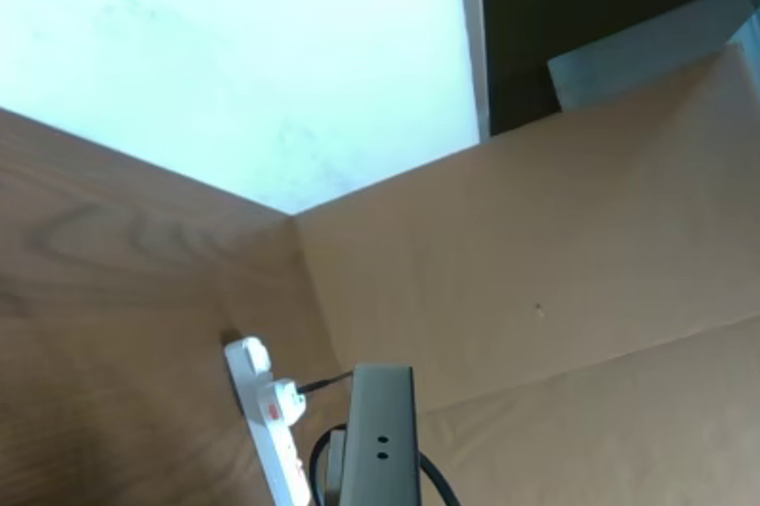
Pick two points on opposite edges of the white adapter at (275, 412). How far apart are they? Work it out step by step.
Real size ≈ 20.6 cm
Endpoints: (250, 338), (307, 503)
Size in pixels = sqrt((307 - 250)^2 + (503 - 338)^2) = 175 px
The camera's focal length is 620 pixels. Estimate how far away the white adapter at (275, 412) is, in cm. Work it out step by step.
Depth = focal length * real size / size in pixels = 620 * 20.6 / 175 = 73.0 cm
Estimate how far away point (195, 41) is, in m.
0.444
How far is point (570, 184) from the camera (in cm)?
100.2
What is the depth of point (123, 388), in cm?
50.4
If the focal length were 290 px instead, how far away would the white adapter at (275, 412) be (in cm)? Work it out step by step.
Depth = focal length * real size / size in pixels = 290 * 20.6 / 175 = 34.1 cm
